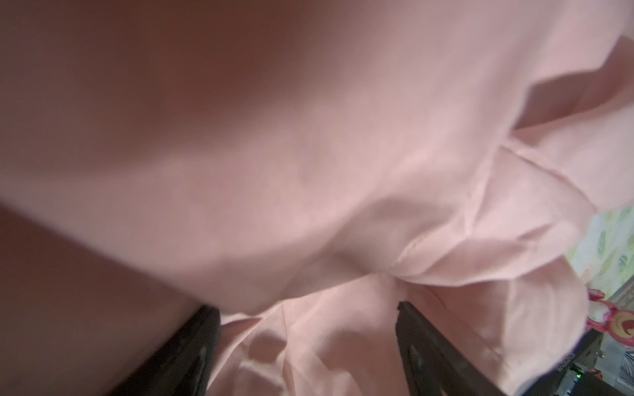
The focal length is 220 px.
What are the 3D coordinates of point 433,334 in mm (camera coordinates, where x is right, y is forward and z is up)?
(41, 73, -44)

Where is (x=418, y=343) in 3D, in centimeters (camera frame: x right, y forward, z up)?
(3.9, 7.9, -5.1)

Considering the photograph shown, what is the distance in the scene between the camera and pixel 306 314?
13.1cm

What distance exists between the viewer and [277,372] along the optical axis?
123 millimetres

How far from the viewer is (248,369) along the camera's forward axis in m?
0.113

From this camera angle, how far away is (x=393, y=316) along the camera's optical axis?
14.5 cm

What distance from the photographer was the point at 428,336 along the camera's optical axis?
7.3 cm

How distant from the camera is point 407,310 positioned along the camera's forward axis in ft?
0.288

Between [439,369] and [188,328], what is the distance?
8.2 centimetres

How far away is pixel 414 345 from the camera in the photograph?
82 millimetres

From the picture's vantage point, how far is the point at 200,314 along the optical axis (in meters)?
0.084

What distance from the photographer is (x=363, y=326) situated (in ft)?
0.463

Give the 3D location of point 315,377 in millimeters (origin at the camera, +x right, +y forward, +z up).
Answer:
(4, 134, -105)
